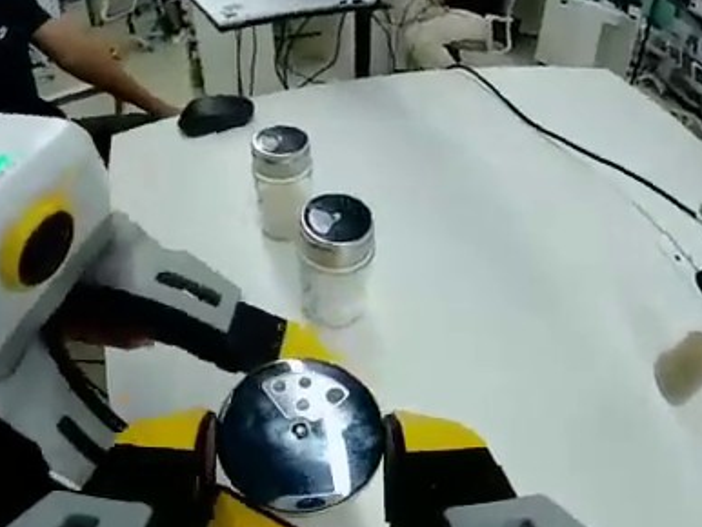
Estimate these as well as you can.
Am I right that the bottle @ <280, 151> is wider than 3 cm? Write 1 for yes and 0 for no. 1
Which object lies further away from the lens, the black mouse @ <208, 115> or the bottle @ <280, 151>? Looks like the black mouse.
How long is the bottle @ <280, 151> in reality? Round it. I'd guess 9 cm.
